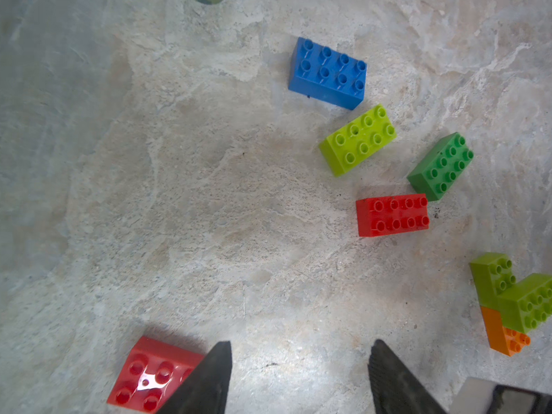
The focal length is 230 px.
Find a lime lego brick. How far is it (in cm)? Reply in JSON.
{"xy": [532, 301], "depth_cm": 21.9}
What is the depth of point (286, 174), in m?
0.192
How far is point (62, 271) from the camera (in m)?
0.146
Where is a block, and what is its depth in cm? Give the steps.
Position in the image: (327, 75)
Opposite edges: (291, 61), (364, 87)
Size in the image = √((364 - 291)² + (87 - 61)²) = 77 px
Actual size ≈ 6.4 cm
Distance from the camera = focal length × actual size / size in the image = 230 × 6.4 / 77 = 19.1 cm
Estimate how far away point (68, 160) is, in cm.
15.0
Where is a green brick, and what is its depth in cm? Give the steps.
Position in the image: (368, 132)
Opposite edges: (326, 161), (390, 120)
Size in the image = √((390 - 326)² + (161 - 120)²) = 76 px
Actual size ≈ 6.6 cm
Distance from the camera = focal length × actual size / size in the image = 230 × 6.6 / 76 = 20.0 cm
